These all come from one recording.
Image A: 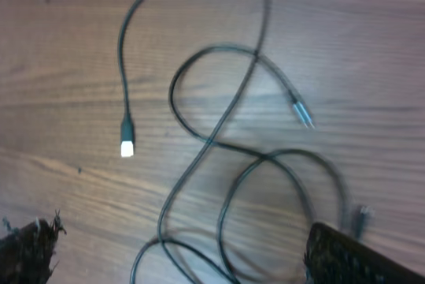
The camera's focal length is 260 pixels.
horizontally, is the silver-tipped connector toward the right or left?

right

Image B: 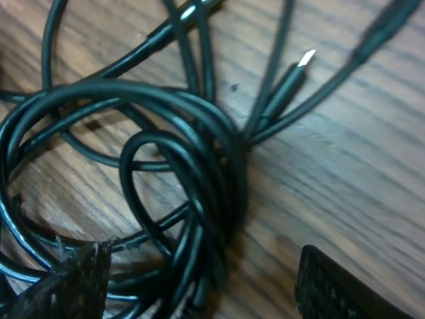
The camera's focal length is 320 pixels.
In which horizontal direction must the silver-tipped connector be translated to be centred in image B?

left

